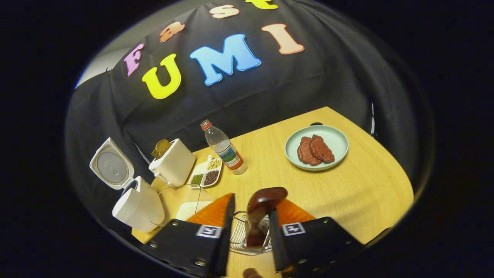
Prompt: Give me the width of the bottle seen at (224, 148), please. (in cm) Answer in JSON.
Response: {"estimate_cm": 5.7}

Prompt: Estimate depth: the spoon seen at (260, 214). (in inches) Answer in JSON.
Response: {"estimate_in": 3.7}

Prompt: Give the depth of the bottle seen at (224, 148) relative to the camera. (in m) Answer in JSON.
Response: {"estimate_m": 0.351}

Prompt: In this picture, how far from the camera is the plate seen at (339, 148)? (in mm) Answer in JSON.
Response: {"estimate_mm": 288}

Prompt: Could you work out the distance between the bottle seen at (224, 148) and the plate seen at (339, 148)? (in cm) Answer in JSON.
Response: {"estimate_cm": 33.7}

